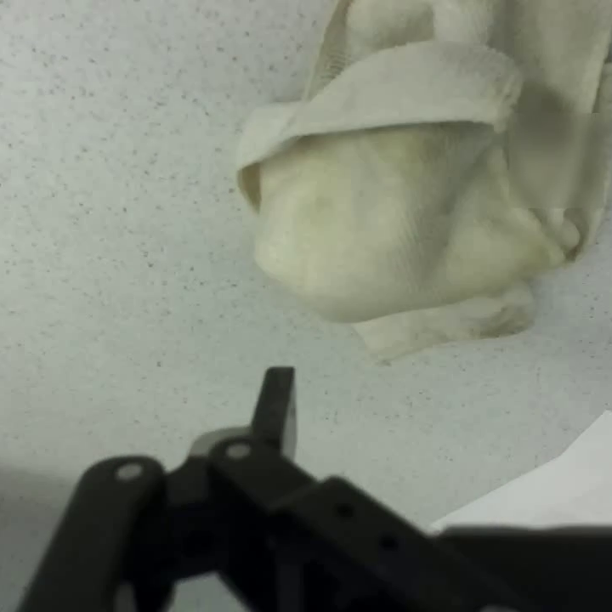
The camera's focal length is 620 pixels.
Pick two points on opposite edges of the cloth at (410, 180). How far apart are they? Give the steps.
Physical size ≈ 15.7 cm
Opposite edges: (237, 180), (609, 180)
Size in the image = 609 − 237 = 372 px
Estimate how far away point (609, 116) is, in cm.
24.4
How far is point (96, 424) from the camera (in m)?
0.41
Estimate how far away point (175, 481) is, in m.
0.11
